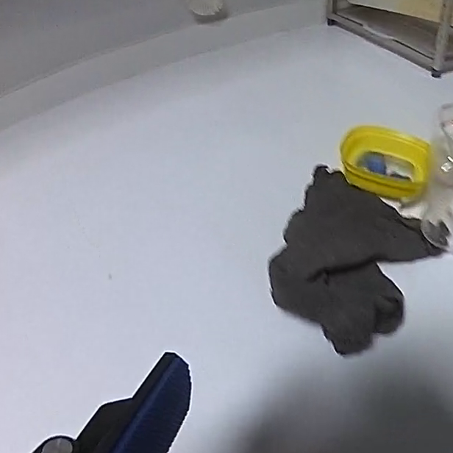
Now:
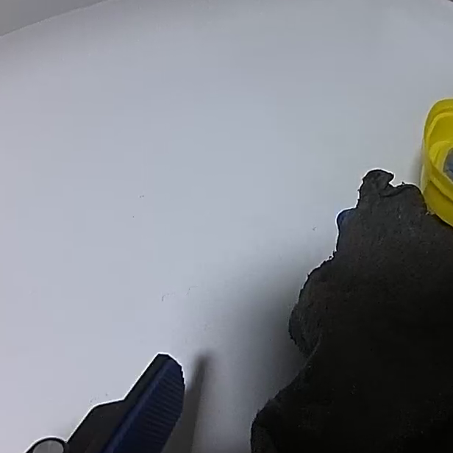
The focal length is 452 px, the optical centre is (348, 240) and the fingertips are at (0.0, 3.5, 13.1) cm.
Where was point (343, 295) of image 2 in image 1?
[305, 219]
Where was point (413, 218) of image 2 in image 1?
[339, 185]
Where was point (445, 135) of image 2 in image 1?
[360, 145]
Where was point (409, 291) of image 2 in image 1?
[336, 214]
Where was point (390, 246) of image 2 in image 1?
[327, 197]
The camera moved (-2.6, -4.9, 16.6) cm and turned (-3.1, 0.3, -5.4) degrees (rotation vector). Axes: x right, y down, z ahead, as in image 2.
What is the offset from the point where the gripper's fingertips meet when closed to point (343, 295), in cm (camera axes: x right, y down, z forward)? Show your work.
Match in image 1: (305, 219)
Lens distortion: small
Without the rotation = (305, 219) rotated by (3.1, -0.3, 5.4) degrees = (306, 190)
Shift in y = 190 − 295 = -105 px
Pixels from centre = 190 − 240 = -50 px
Depth = (focal length × move down − pixels from centre × move ahead) ÷ shift = (452 × (-4.9) − (-50) × 16.6) ÷ (-105) = (-2214.8 − (-830)) ÷ (-105) = -1384.8 ÷ (-105) = 13.2 cm
Right of the camera = (x − centre x) × depth ÷ focal length = (343 − 348) × 13.2 ÷ 452 = -0.1 cm
Down from the camera = (y − centre y) × depth ÷ focal length = (295 − 240) × 13.2 ÷ 452 = 1.6 cm
From the fingertips = (right, down, depth) − fingertips = (-0.1, 1.6, 13.2) − (0.0, 3.5, 13.1) = (-0.1, -1.9, 0.1) cm
Between the fingers? maybe
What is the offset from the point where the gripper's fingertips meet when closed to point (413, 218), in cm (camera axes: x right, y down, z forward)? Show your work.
Match in image 1: (339, 185)
Lens distortion: small
Without the rotation = (339, 185) rotated by (3.1, -0.3, 5.4) degrees = (343, 159)
Shift in x = 343 − 413 = -70 px
Pixels from centre = 343 − 348 = -5 px
Depth = (focal length × move right − pixels from centre × move ahead) ÷ shift = (452 × (-2.6) − (-5) × 16.6) ÷ (-70) = (-1175.2 − (-83)) ÷ (-70) = -1092.2 ÷ (-70) = 15.6 cm
Right of the camera = (x − centre x) × depth ÷ focal length = (413 − 348) × 15.6 ÷ 452 = 2.2 cm
Down from the camera = (y − centre y) × depth ÷ focal length = (218 − 240) × 15.6 ÷ 452 = -0.8 cm
From the fingertips = (right, down, depth) − fingertips = (2.2, -0.8, 15.6) − (0.0, 3.5, 13.1) = (2.2, -4.3, 2.5) cm
Between the fingers? no
